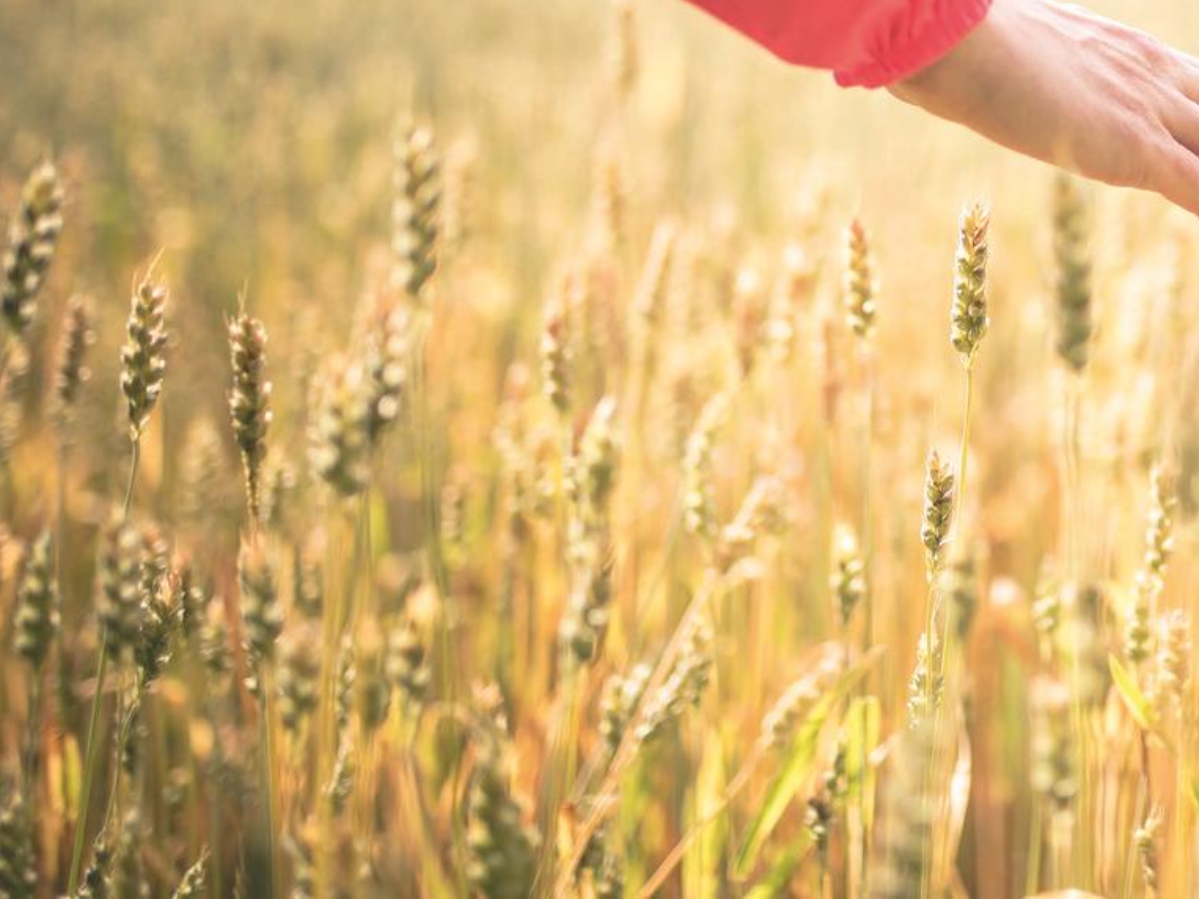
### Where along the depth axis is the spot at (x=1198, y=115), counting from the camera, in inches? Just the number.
34.7

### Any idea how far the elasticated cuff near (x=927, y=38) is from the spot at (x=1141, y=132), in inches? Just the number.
4.4

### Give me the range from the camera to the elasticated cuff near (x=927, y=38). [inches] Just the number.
32.4

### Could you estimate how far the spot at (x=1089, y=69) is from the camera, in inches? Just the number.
33.9

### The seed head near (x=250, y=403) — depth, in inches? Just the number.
30.8

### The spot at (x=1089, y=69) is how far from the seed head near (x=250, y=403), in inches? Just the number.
16.1

